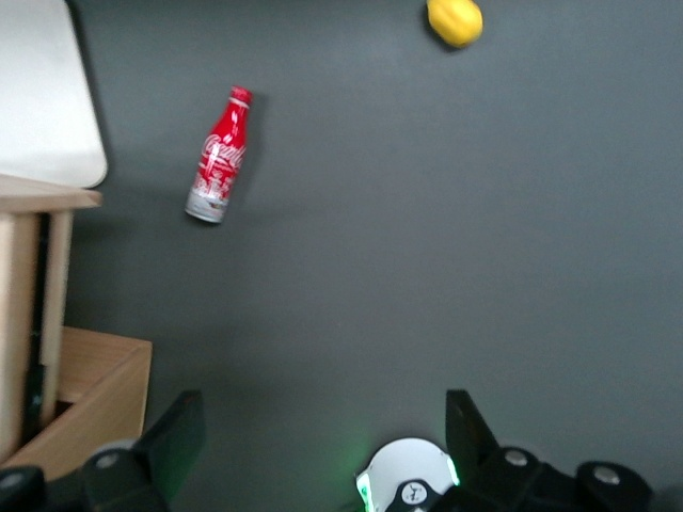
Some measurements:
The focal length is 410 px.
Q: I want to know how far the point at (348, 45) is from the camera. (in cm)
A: 59.7 centimeters
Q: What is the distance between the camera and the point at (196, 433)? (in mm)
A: 138 millimeters
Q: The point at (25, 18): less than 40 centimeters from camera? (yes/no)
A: no
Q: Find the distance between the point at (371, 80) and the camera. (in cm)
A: 60.9 centimeters
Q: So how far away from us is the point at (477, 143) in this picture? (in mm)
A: 639 millimeters
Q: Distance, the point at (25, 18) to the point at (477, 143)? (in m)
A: 0.664 meters
